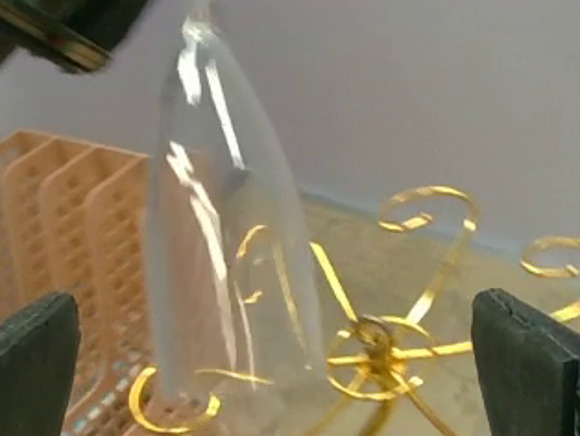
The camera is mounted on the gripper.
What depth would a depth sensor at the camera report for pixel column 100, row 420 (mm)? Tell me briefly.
It's about 756 mm away.

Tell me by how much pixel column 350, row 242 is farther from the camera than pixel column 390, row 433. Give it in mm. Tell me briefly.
Just about 278 mm.

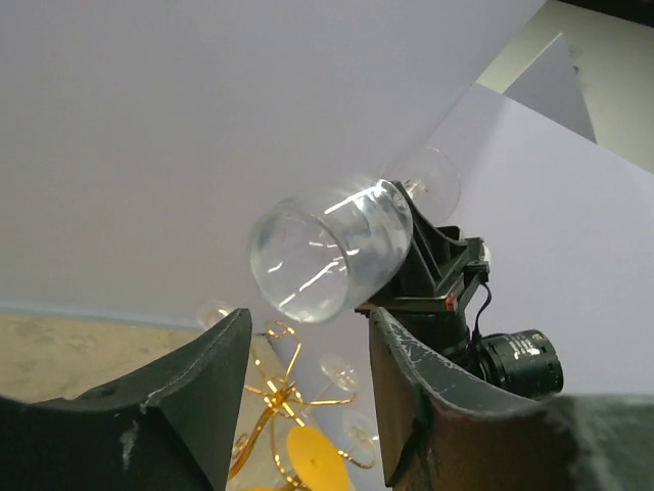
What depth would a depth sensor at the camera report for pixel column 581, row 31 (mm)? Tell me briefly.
It's about 2092 mm away.

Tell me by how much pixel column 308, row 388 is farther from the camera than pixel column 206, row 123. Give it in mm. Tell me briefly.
Just about 376 mm.

